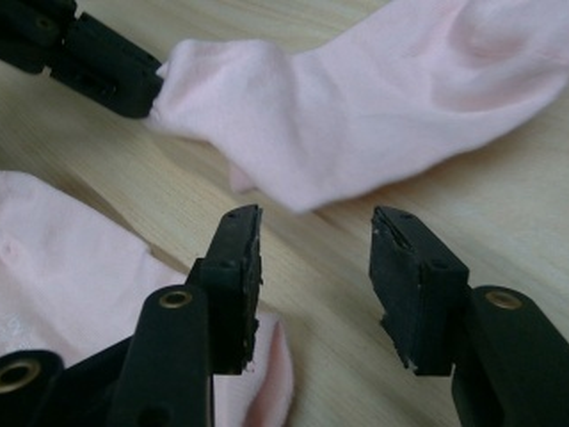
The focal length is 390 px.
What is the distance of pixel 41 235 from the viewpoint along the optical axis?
6.40 inches

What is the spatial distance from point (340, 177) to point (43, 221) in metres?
0.129

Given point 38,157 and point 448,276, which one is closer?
point 448,276

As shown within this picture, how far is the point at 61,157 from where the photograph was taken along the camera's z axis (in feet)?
0.624

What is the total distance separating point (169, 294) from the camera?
7.0 centimetres

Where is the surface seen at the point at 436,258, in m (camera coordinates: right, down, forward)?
(0.028, 0.008, 0.071)

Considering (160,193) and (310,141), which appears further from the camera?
(160,193)

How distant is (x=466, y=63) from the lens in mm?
137

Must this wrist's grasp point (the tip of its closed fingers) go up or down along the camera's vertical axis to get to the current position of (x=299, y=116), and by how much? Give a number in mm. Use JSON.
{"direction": "up", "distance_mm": 38}

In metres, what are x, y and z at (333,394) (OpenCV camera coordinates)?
(0.016, 0.058, 0.123)

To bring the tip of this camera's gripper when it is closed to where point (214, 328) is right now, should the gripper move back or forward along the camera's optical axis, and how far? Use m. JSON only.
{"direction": "back", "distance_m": 0.040}

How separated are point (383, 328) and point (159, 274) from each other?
83 mm

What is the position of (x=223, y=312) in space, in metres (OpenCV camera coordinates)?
(-0.011, 0.018, 0.072)

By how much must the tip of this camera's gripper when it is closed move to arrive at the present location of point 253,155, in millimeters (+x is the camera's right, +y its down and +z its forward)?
(-18, -24, 5)

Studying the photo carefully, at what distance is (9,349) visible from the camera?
0.459ft

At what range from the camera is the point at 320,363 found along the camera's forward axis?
0.127 m

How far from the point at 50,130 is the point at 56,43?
73mm

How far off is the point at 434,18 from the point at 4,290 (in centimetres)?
20.5

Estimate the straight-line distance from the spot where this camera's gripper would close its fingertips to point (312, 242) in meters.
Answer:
0.029

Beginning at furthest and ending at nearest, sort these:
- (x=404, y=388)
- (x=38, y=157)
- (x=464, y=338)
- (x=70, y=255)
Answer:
(x=38, y=157) > (x=70, y=255) > (x=404, y=388) > (x=464, y=338)

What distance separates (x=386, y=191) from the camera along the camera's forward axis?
14.0cm

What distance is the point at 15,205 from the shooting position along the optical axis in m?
0.164

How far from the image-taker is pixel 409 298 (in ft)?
0.237

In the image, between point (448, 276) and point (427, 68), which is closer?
point (448, 276)

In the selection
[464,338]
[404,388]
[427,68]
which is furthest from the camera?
[427,68]

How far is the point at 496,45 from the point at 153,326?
0.141 m

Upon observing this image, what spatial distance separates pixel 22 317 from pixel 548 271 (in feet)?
0.626
